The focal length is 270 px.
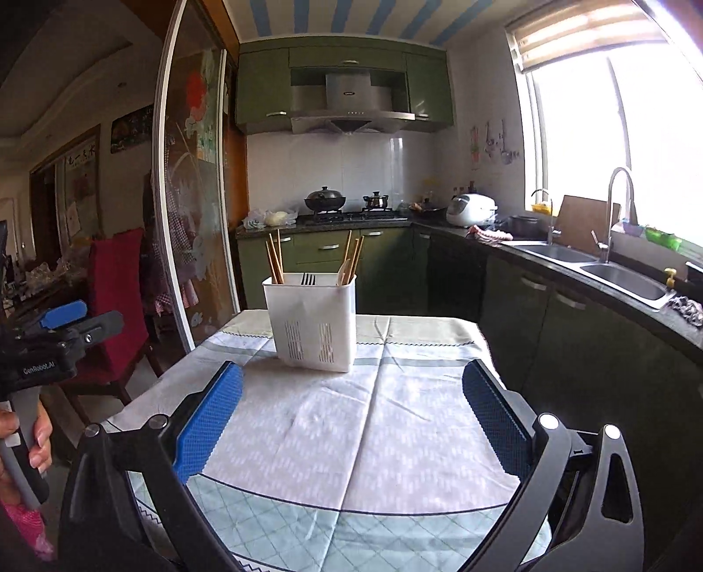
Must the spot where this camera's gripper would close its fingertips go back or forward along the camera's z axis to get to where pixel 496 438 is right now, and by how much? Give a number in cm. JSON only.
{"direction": "back", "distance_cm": 5.6}

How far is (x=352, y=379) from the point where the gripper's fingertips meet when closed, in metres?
0.317

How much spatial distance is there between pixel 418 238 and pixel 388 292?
0.488 metres

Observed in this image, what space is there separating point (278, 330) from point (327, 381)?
0.118 m

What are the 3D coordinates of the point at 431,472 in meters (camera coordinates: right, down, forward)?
(0.094, 0.207, 0.249)

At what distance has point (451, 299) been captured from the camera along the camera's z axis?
1.459 m

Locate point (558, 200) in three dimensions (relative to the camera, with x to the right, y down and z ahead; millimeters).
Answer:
(1263, -541, 1210)

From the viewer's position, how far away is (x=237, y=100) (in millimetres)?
1532

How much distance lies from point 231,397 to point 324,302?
30.4cm

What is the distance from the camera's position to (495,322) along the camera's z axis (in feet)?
3.516

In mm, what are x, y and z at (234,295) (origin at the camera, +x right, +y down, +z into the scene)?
(-767, 33, 1701)

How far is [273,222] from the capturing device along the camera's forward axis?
1944mm

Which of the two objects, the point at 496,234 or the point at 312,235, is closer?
the point at 496,234

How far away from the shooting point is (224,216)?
1.538 metres

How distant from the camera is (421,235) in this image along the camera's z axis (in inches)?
69.22

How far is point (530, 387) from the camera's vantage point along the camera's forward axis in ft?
2.712

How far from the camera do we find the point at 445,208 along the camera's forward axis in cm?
199.8

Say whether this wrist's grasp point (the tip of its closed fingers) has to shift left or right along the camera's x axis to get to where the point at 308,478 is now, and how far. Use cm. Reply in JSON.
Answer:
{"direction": "left", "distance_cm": 4.8}

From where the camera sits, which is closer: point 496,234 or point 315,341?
point 315,341

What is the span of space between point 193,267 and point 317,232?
0.941 metres

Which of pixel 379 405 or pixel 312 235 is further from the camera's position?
pixel 312 235

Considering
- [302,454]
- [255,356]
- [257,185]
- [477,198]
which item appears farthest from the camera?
[257,185]

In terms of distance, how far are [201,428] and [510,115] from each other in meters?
2.036

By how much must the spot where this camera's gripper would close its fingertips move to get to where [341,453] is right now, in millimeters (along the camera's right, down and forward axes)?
(-10, 161, 158)

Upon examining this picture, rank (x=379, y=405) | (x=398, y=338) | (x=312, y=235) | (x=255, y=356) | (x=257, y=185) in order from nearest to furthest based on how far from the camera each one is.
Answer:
(x=379, y=405)
(x=255, y=356)
(x=398, y=338)
(x=312, y=235)
(x=257, y=185)

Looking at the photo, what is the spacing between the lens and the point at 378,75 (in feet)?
5.695

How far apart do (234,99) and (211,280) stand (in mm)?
1447
